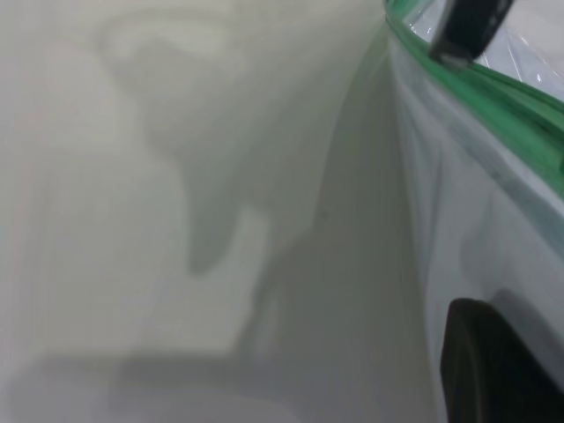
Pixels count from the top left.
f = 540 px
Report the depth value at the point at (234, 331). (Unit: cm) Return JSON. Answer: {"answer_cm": 23.6}
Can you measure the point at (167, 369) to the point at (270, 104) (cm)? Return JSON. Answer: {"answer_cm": 14.1}
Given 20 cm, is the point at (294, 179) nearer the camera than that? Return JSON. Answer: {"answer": false}
